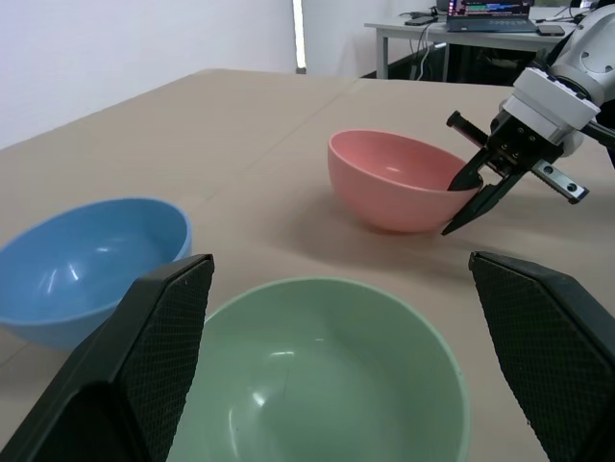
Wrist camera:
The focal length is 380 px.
Q: Is the camera closer to pixel (8, 138) than to pixel (279, 155)? Answer yes or no.
A: No
Q: From the camera's point of view, is pixel (193, 365) more than 20cm away? Answer yes or no.
A: No
Q: camera to pixel (522, 243) distance pls
A: About 30.0cm
Q: Is pixel (183, 215) at a shallower depth than pixel (541, 81)? Answer yes or no.
A: No
Q: I want to know how far pixel (301, 417) is from pixel (279, 155).
A: About 34.9cm
